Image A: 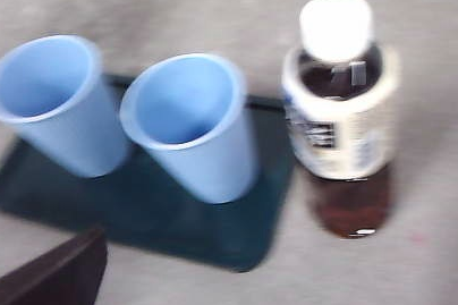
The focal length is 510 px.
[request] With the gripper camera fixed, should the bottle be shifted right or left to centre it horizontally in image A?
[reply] left
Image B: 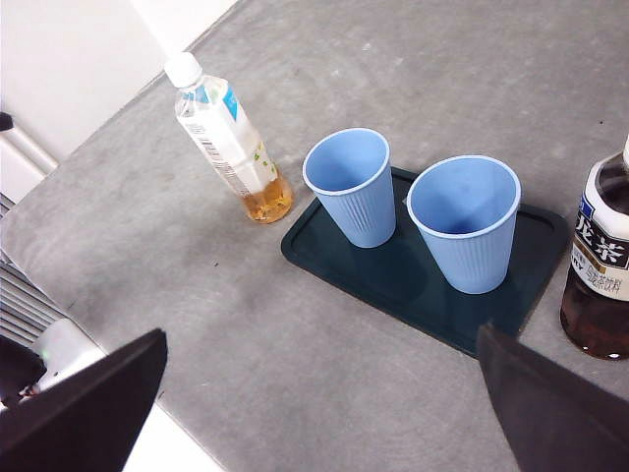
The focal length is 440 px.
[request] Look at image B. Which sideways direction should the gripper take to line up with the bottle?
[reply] left
